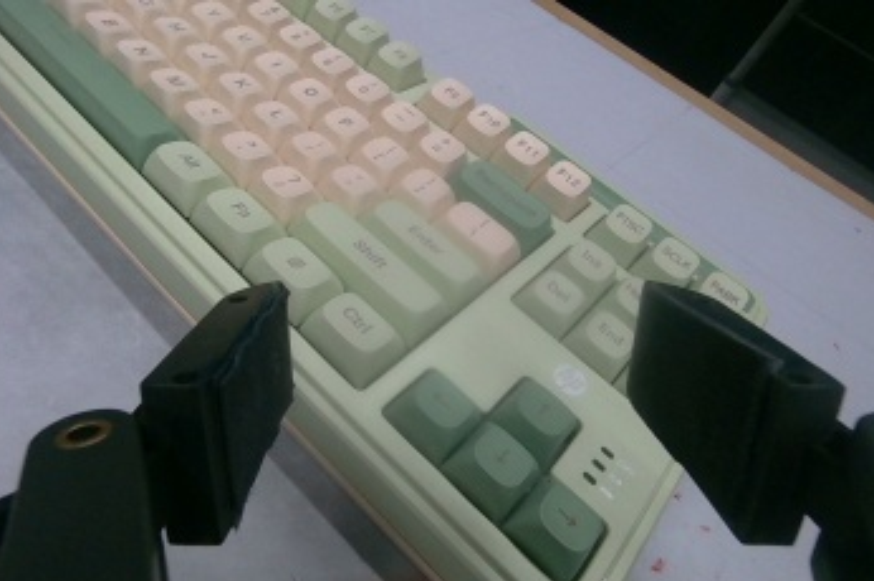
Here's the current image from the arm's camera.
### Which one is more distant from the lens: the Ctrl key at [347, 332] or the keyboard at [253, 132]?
The keyboard

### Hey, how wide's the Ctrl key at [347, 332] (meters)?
0.023 m

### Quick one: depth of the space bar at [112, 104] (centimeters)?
16.5 cm

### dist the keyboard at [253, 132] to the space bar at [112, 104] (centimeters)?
4.2 cm

